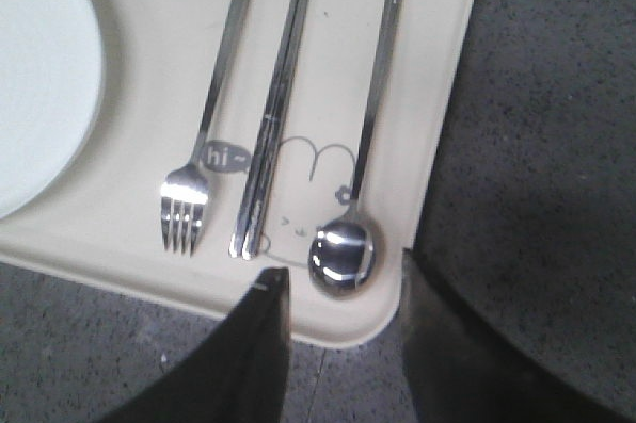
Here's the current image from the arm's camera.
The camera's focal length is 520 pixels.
Q1. If the arm swaps the places of the spoon at column 343, row 257 and the fork at column 186, row 185, which way does the spoon at column 343, row 257 travel in the image, right or left?
A1. Left.

Q2. With scissors working up from the picture's bottom, which of the spoon at column 343, row 257 or the fork at column 186, row 185 do they reach first?
A2. The spoon.

Q3. Using clock directions with 12 straight ahead, is the fork at column 186, row 185 nearer 3 o'clock or 9 o'clock for someone in front of the camera facing it?
A3. 3 o'clock.

